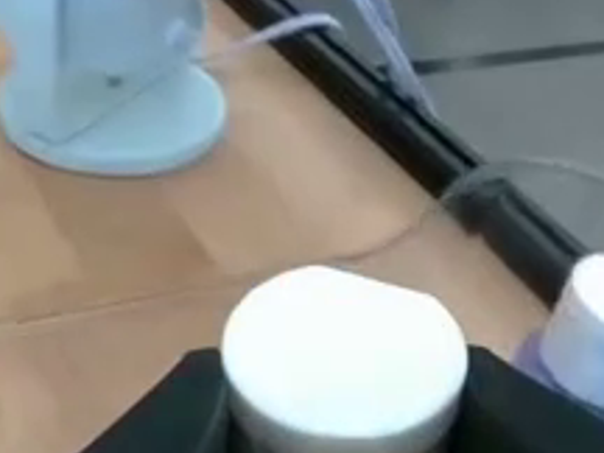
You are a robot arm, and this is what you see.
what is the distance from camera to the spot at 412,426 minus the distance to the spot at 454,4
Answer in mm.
-2608 mm

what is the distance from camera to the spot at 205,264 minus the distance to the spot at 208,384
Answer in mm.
251 mm

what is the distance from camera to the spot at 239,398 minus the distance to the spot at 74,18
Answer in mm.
-240 mm

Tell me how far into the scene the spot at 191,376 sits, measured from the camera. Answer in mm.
96 mm

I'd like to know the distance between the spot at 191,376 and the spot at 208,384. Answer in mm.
4 mm

